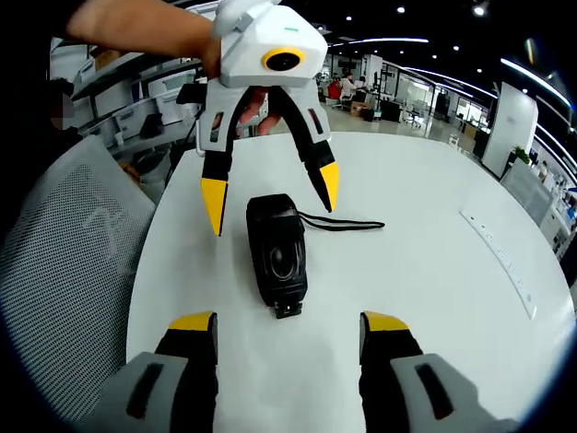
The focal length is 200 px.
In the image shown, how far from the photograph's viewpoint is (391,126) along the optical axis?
3.506 m

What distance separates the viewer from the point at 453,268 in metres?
0.192

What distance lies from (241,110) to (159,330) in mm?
227

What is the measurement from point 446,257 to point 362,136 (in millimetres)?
479

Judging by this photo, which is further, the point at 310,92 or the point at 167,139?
the point at 167,139

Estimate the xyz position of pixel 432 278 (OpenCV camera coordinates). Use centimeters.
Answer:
(18.0, 7.6, 18.5)

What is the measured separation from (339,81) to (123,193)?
5120 millimetres

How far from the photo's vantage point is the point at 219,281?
0.194 m

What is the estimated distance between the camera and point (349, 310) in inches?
6.62

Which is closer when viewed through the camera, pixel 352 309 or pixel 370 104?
pixel 352 309

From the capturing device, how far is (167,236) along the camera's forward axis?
243mm

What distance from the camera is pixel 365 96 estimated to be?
370.3cm

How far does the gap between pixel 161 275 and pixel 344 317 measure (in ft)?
0.698

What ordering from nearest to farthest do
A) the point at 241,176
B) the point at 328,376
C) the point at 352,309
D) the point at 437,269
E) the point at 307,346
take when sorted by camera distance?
the point at 328,376 → the point at 307,346 → the point at 352,309 → the point at 437,269 → the point at 241,176

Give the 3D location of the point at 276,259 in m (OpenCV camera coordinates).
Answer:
(-0.009, 0.032, 0.141)

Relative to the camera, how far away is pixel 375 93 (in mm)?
3632

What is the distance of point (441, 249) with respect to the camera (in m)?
0.219

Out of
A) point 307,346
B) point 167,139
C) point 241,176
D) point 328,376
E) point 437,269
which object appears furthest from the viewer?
point 167,139

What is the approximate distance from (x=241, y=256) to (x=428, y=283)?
23.0 centimetres

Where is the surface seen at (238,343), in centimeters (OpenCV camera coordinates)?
(-4.5, 11.3, 14.4)

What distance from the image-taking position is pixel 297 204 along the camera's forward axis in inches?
11.50

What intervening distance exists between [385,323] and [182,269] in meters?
0.217

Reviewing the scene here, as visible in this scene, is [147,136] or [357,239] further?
[147,136]
